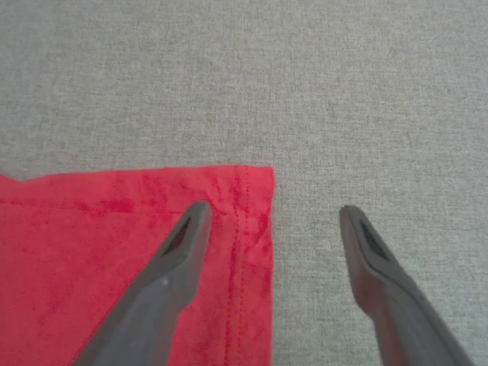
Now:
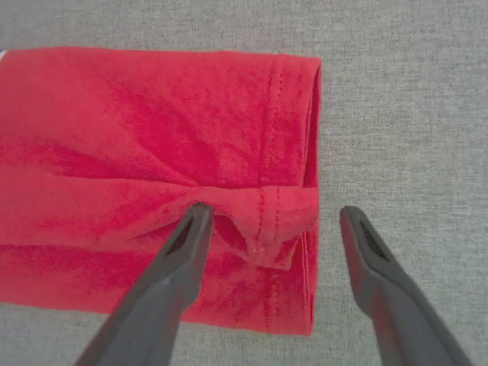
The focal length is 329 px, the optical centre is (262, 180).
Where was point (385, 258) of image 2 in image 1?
on the gripper
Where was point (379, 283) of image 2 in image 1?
on the gripper
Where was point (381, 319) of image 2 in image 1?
on the gripper
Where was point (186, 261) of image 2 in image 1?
on the gripper
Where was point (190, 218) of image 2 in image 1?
on the gripper
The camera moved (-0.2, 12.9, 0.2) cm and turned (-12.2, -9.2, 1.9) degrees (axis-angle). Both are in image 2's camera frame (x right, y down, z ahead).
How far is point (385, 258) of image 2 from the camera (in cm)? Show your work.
Match in image 1: it moves with the camera, so can't triangulate
Estimated depth ≈ 8.3 cm
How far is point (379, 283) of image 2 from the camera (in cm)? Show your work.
Match in image 1: it moves with the camera, so can't triangulate
Estimated depth ≈ 7.7 cm
